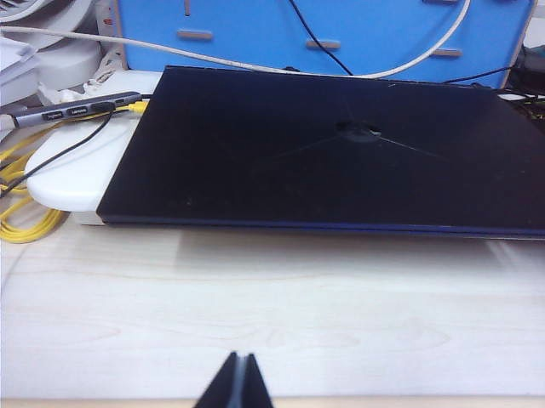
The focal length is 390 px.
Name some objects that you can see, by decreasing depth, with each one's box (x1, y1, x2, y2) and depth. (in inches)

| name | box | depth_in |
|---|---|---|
| blue plastic board | [117, 0, 535, 88] | 18.6 |
| white cable | [0, 114, 15, 132] | 12.5 |
| black laptop | [98, 66, 545, 238] | 11.6 |

